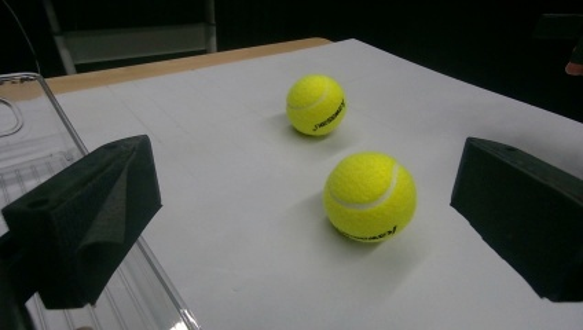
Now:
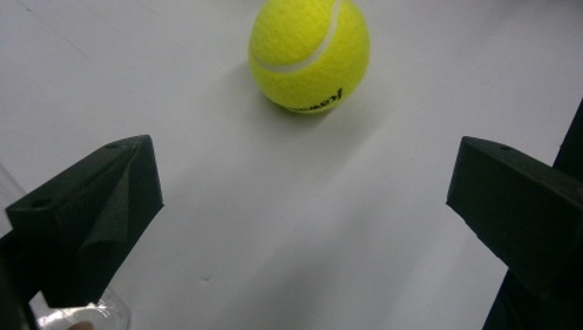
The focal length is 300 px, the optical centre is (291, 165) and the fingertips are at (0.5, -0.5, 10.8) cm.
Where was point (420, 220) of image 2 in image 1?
out of view
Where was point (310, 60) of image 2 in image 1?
[377, 203]
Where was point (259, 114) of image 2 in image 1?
[321, 237]
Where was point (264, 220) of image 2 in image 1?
out of view
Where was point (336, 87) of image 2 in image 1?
[393, 224]
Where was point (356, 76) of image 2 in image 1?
[407, 218]
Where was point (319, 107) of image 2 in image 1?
[376, 238]
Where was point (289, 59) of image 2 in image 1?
[361, 200]
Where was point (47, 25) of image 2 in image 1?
[169, 152]
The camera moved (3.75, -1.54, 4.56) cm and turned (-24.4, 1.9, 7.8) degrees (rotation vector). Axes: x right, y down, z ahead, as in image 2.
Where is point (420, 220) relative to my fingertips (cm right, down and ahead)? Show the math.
Match in image 1: out of view, so can't triangulate
Estimated depth ≈ 16.2 cm
Right of the camera = (x − centre x) × depth ÷ focal length = (420 − 291) × 16.2 ÷ 300 = 7.0 cm
Down from the camera = (y − centre y) × depth ÷ focal length = (220 − 165) × 16.2 ÷ 300 = 3.0 cm
Offset = (right, down, depth) − fingertips = (7.0, 3.0, 16.2) − (0.5, -0.5, 10.8) = (6.5, 3.5, 5.4) cm
Between the fingers? no
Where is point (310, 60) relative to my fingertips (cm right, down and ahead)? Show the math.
Match in image 1: (377, 203)
Lens distortion: small
Corrected for the turn = (377, 203) rotated by (24.4, -1.9, -7.8) degrees = (365, 61)
Shift in x = 365 − 310 = 55 px
Pixels from centre = 365 − 291 = 74 px
Depth = (focal length × move right − pixels from centre × move ahead) ÷ shift = (300 × 3.75 − 74 × 4.56) ÷ 55 = (1125 − 337.44) ÷ 55 = 787.56 ÷ 55 = 14.3 cm
Right of the camera = (x − centre x) × depth ÷ focal length = (310 − 291) × 14.3 ÷ 300 = 0.9 cm
Down from the camera = (y − centre y) × depth ÷ focal length = (60 − 165) × 14.3 ÷ 300 = -5.0 cm
Offset = (right, down, depth) − fingertips = (0.9, -5.0, 14.3) − (0.5, -0.5, 10.8) = (0.4, -4.5, 3.5) cm
Between the fingers? no
